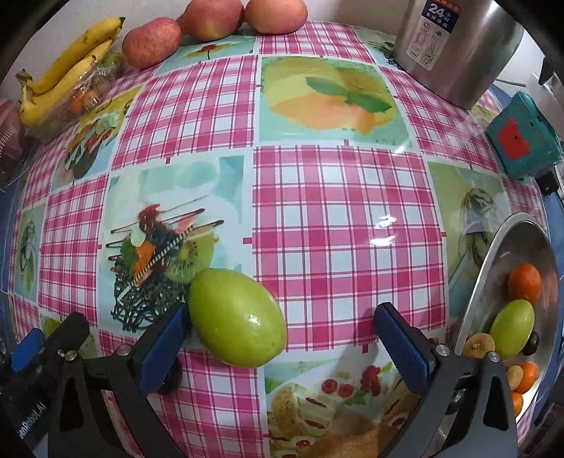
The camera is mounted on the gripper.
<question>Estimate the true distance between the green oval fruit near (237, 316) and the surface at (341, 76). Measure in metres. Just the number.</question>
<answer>0.201</answer>
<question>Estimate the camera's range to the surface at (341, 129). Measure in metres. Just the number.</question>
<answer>0.133</answer>
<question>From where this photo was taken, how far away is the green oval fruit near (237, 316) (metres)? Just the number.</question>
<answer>0.080</answer>
